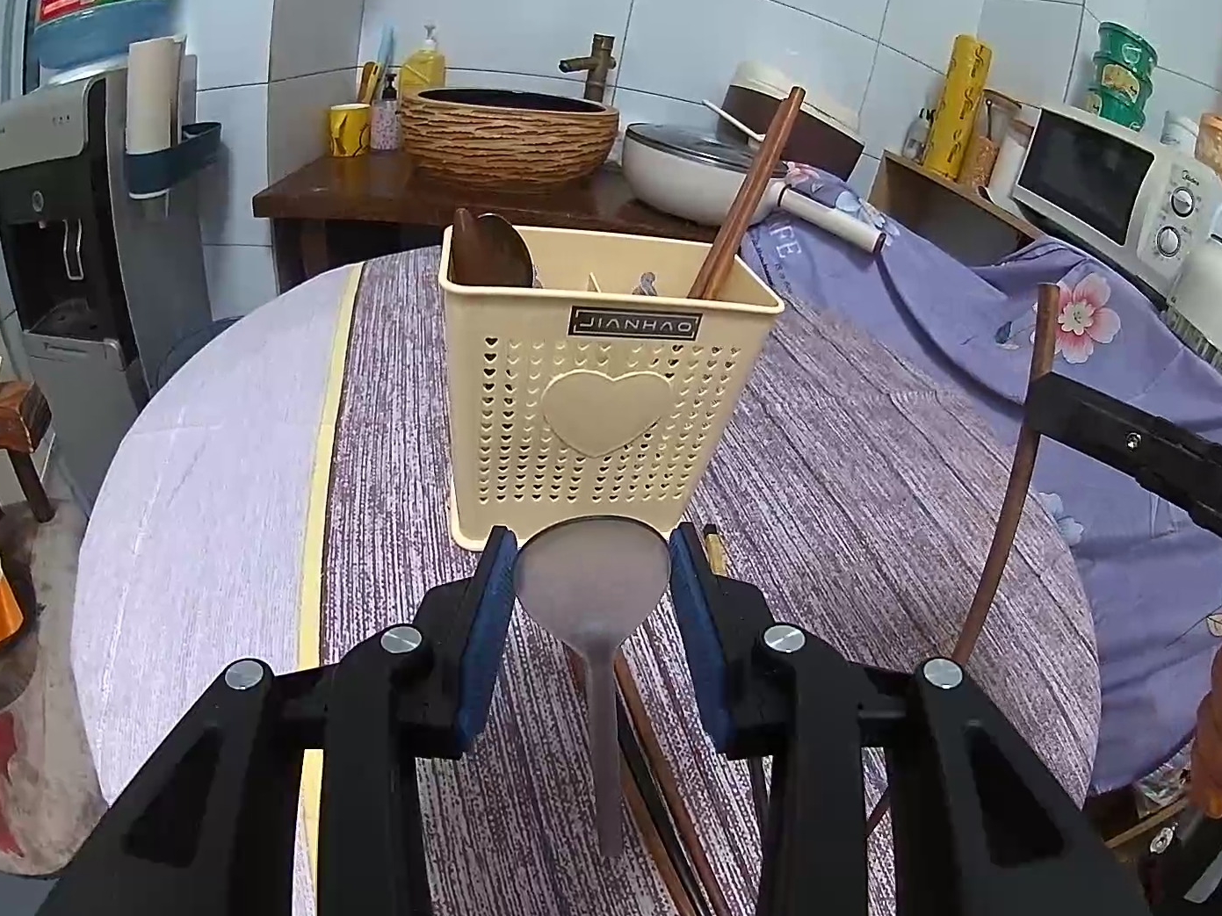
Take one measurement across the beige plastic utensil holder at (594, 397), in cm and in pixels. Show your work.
Physical size ≈ 13.1 cm
Opposite edges: (447, 389), (747, 376)
Size in the image = √((747 - 447)² + (389 - 376)²) = 300 px
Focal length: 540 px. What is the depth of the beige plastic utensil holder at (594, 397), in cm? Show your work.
Distance = focal length × physical size / size in the image = 540 × 13.1 / 300 = 23.6 cm
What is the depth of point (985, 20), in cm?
85.4
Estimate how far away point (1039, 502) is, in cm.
38.2
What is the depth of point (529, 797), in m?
0.177
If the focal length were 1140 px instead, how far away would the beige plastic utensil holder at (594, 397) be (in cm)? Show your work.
Distance = focal length × physical size / size in the image = 1140 × 13.1 / 300 = 49.8 cm
